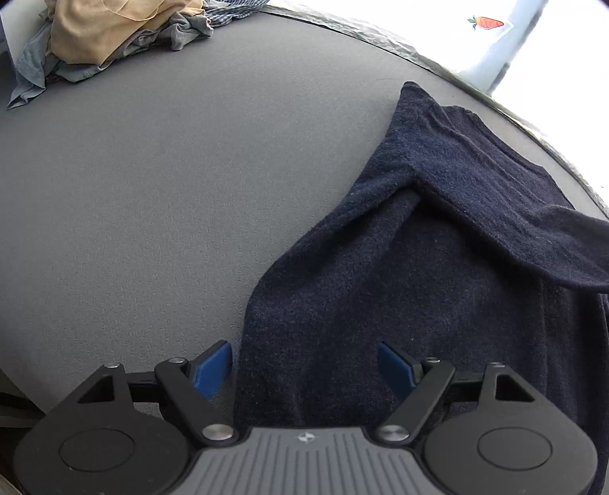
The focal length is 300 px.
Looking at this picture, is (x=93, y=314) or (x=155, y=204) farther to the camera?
(x=155, y=204)

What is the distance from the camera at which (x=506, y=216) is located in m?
0.253

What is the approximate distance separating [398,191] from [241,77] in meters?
0.263

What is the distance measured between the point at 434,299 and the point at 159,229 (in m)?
0.208

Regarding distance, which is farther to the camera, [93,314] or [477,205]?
[477,205]

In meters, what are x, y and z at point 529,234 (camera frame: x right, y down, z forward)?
(0.233, -0.020, 0.245)

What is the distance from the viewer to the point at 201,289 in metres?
0.188

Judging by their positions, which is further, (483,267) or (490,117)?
(490,117)

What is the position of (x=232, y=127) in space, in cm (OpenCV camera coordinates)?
(-7.2, -12.2, 27.8)

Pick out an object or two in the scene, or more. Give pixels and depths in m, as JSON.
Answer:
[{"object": "grey table", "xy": [166, 185], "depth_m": 0.228}, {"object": "navy knit sweater", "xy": [445, 272], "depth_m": 0.208}]

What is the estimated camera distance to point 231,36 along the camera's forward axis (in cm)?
42.3

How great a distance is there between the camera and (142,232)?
7.93 inches

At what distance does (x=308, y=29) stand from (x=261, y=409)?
640 mm

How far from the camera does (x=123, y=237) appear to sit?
19.7 cm

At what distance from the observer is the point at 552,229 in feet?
0.898

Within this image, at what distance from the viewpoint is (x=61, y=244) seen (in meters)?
0.183

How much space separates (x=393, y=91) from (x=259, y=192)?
0.296 metres

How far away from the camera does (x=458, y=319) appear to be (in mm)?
188
